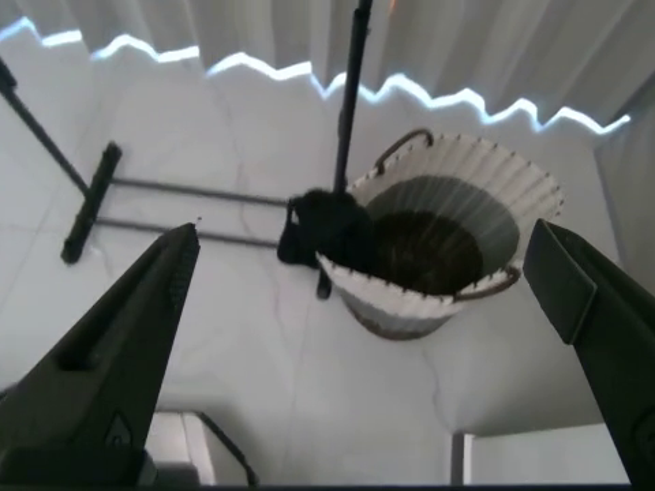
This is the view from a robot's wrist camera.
Is the spot at pixel x=566, y=82 or the spot at pixel x=516, y=167 the nearer one? The spot at pixel x=516, y=167
Which one is less deep in the scene, the spot at pixel x=433, y=424 or the spot at pixel x=335, y=30? The spot at pixel x=433, y=424
Give the depth of the spot at pixel x=457, y=107 relative to the camera. Report lengths in m. 1.59 m
The spot at pixel x=576, y=210 or the spot at pixel x=384, y=355: which one is farther away from the camera? The spot at pixel x=576, y=210
Using depth, how far is the spot at pixel x=433, y=424 from the spot at pixel x=566, y=82? Report lengths in m. 1.19 m
Measure the straight-line distance from the spot at pixel x=576, y=210 to the spot at pixel x=516, y=167. Report lengths in m. 0.65 m
